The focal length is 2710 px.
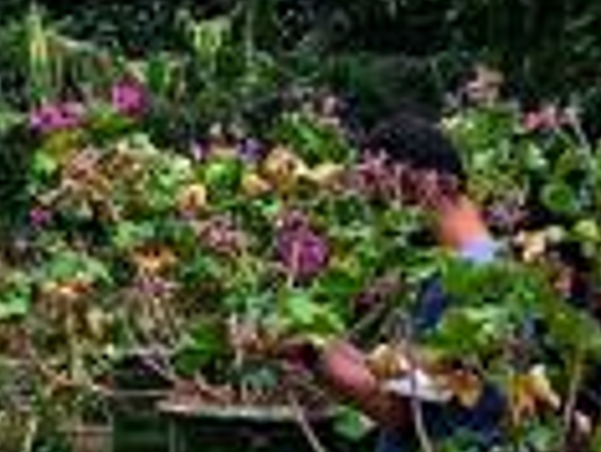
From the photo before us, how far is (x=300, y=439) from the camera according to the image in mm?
6015

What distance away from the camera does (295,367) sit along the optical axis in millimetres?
5360

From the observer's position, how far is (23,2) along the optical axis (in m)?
22.3

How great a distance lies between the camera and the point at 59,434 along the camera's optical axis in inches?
424

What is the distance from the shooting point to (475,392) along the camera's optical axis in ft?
13.2

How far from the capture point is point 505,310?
3942 mm

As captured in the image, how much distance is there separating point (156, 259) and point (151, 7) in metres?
14.9

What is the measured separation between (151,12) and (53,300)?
47.0 feet

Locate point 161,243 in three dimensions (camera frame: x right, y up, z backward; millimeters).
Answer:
(-334, -44, -6544)

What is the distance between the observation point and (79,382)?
7265 mm

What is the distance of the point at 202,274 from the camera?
20.3 feet

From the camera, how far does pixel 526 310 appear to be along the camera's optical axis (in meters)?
4.00

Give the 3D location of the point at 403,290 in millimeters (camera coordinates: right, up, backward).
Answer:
(182, -116, -4962)

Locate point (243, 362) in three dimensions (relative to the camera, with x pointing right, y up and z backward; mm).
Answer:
(-128, -304, -6090)
